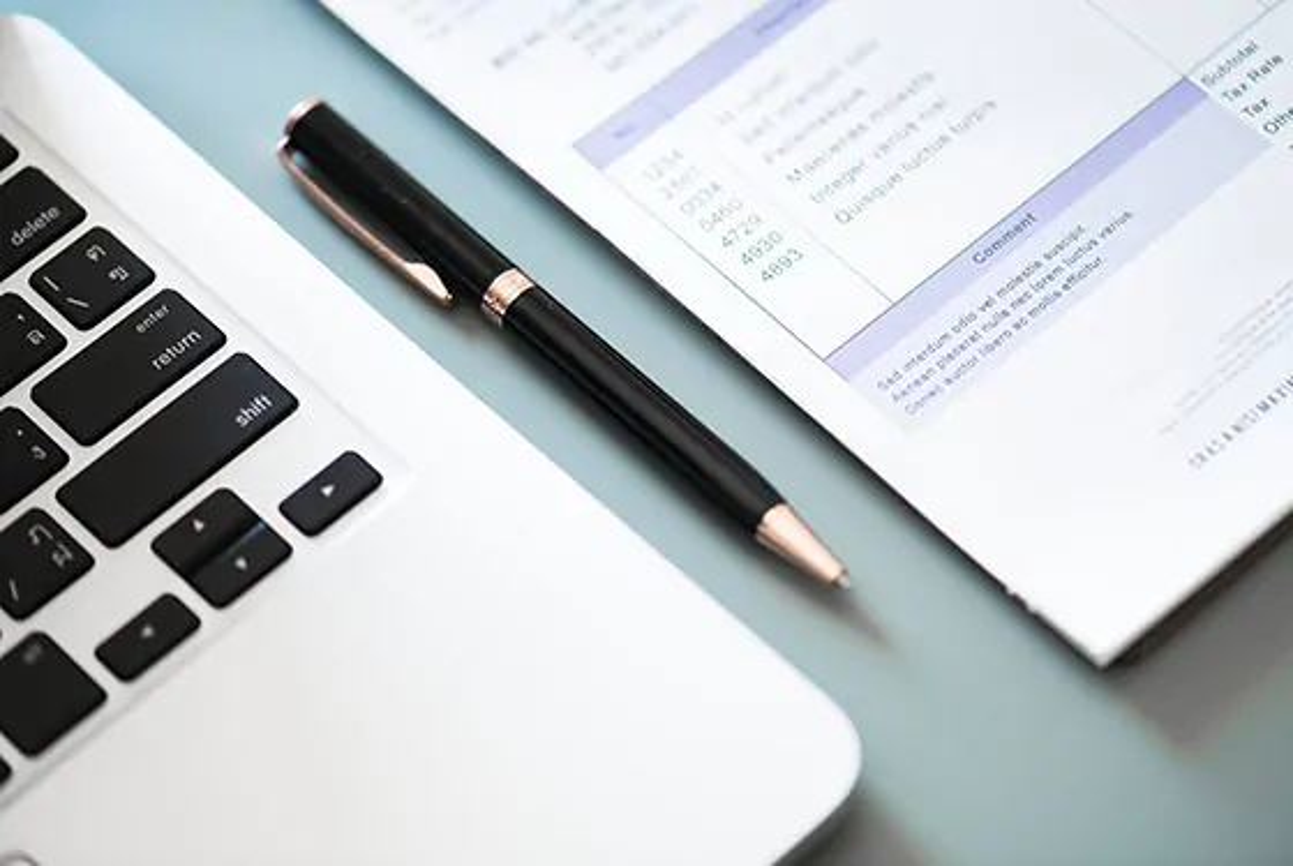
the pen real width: 1 cm.
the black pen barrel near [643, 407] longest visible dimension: 6 cm.
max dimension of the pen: 13 cm.
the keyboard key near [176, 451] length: 4 cm.
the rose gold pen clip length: 4 cm.
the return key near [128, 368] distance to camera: 44 cm.
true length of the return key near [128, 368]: 3 cm.
